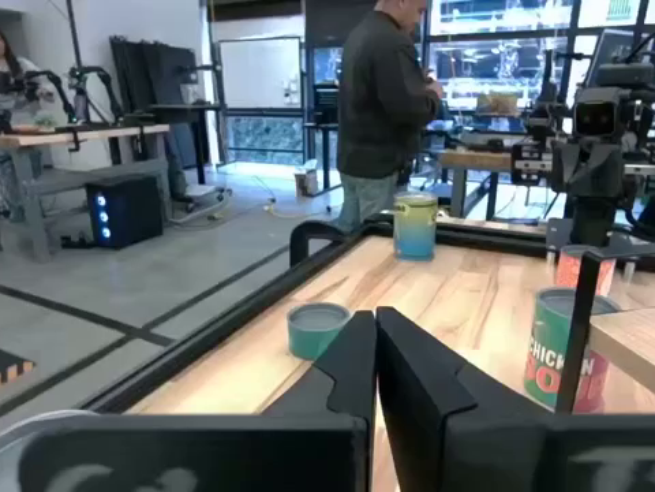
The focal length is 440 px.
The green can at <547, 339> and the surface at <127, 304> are two hundred fifty-five centimetres apart.
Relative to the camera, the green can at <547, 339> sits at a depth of thirty-six centimetres.
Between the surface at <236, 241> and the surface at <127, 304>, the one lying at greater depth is the surface at <236, 241>.
